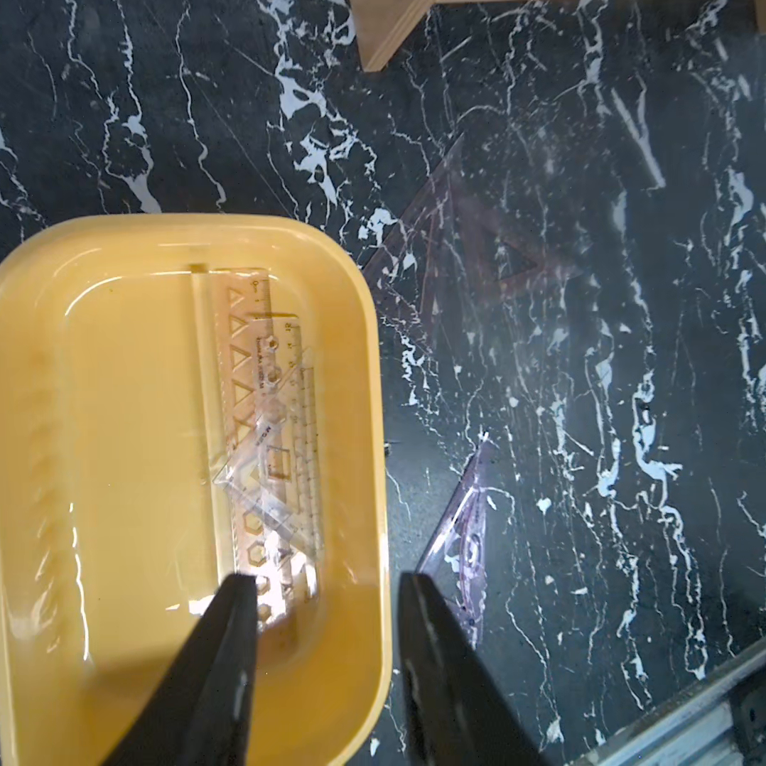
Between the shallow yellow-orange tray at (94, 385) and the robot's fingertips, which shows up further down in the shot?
the robot's fingertips
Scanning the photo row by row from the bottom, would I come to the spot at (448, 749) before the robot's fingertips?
yes
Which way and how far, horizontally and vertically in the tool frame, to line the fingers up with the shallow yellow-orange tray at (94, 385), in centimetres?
12.1 cm to the left, 4.6 cm down
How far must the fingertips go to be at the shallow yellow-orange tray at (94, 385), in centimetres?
19.4 cm
